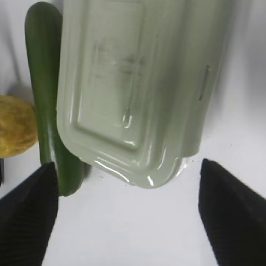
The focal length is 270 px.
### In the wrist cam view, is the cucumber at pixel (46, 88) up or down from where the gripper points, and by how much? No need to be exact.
up 4 mm

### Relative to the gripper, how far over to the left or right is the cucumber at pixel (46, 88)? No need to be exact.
left 67 mm

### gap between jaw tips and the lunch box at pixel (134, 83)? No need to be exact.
about 58 mm

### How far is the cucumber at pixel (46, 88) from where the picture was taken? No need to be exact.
about 232 mm

